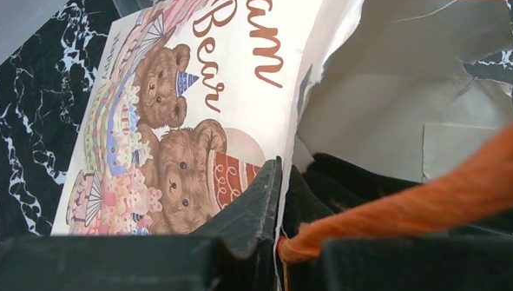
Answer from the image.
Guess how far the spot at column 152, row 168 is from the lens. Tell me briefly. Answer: Roughly 20.9 centimetres.
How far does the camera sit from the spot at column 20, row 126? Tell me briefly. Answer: I'd estimate 49.3 centimetres.
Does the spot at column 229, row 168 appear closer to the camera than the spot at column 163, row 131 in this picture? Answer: yes
